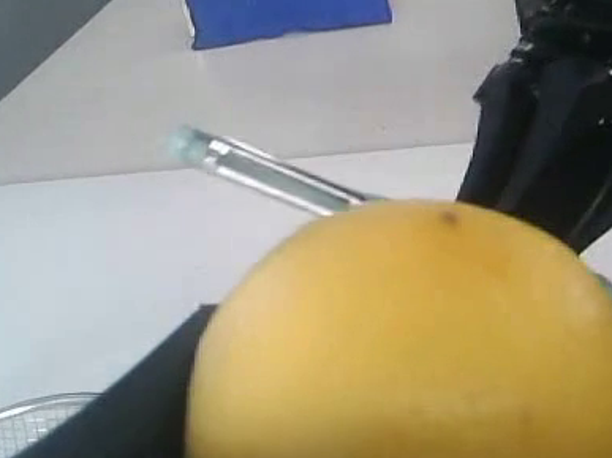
1. What is the current distance between the fingertips and the lemon located at x=418, y=394? Answer in inches.
1.6 in
